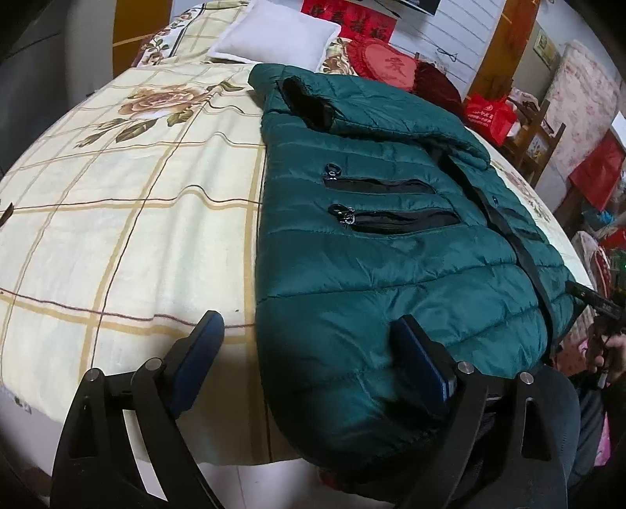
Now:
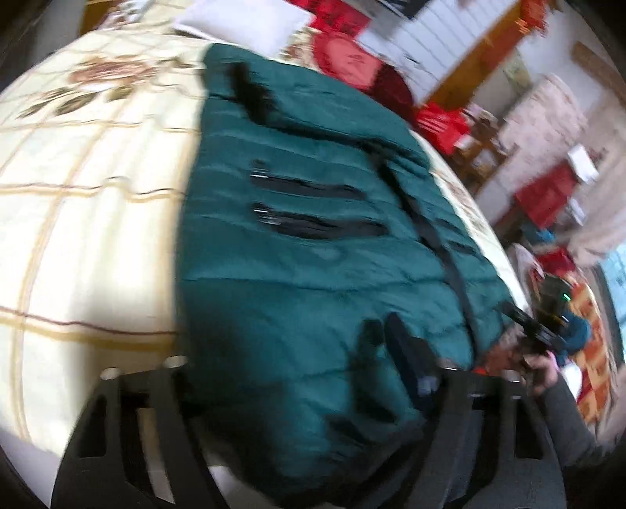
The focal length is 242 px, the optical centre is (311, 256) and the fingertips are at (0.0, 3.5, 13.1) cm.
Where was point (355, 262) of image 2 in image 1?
[433, 251]
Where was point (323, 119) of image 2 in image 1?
[382, 121]
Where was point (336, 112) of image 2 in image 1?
[393, 114]
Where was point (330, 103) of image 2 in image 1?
[385, 105]
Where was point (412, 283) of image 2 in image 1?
[488, 266]
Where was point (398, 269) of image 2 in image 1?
[473, 254]
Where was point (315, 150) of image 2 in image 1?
[380, 151]
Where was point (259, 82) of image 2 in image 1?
[317, 93]
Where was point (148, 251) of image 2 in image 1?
[230, 253]
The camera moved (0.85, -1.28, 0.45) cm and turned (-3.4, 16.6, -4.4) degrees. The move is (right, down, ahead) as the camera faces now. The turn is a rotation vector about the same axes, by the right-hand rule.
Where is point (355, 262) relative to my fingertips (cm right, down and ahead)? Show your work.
Same point in image 1: (433, 251)
Lens distortion: small
With the camera's turn undone = (433, 251) rotated by (3.4, -16.6, 4.4) degrees = (355, 244)
Disparity in y = 244 - 262 = -18 px
Pixels from centre = 244 - 256 = -12 px
Depth = (focal length * move down - pixels from centre * move ahead) / disparity = (242 * (-1.28) - (-12) * 0.45) / (-18) = (-309.76 - (-5.4)) / (-18) = -304.36 / (-18) = 16.9 cm
Right of the camera = (x - centre x) * depth / focal length = (355 - 311) * 16.9 / 242 = 3.1 cm
Down from the camera = (y - centre y) * depth / focal length = (262 - 256) * 16.9 / 242 = 0.4 cm
Offset = (right, down, depth) - fingertips = (3.1, 0.4, 16.9) - (0.0, 3.5, 13.1) = (3.1, -3.1, 3.8) cm
Between the fingers? no
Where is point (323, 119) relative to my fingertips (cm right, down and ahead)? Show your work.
Same point in image 1: (382, 121)
Lens distortion: too large to triangulate
Depth by eye ≈ 22.7 cm
Right of the camera ≈ 1.3 cm
Down from the camera ≈ -14.6 cm
Offset = (right, down, depth) - fingertips = (1.3, -14.6, 22.7) - (0.0, 3.5, 13.1) = (1.3, -18.1, 9.6) cm
Between the fingers? no
